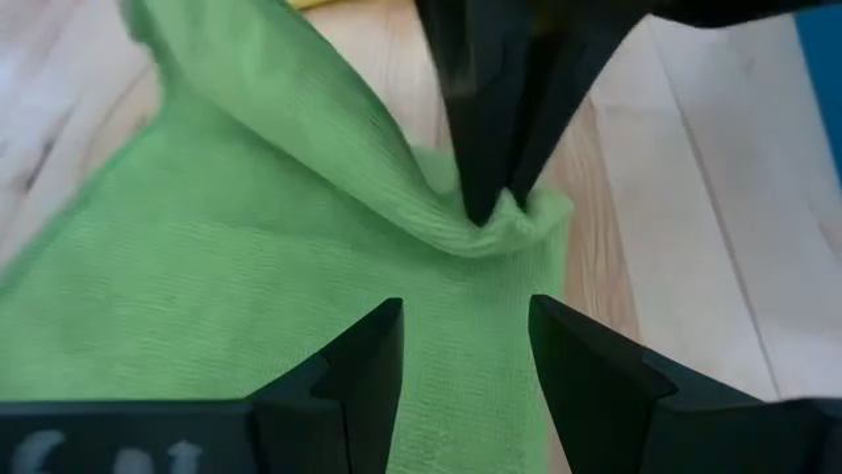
How much left-right adjustment before the fingers are lined up with the cloth @ (261, 219)? (in mm) Digits only. Use signs: + is left.
78

What depth does the camera see the cloth @ (261, 219) at? (in mm) Digits only.
175

Teleop check: in the wrist view, should I jog up or down to line up with the cloth @ (261, 219), and how far? (in mm) Digits only. Positive means down.
-4

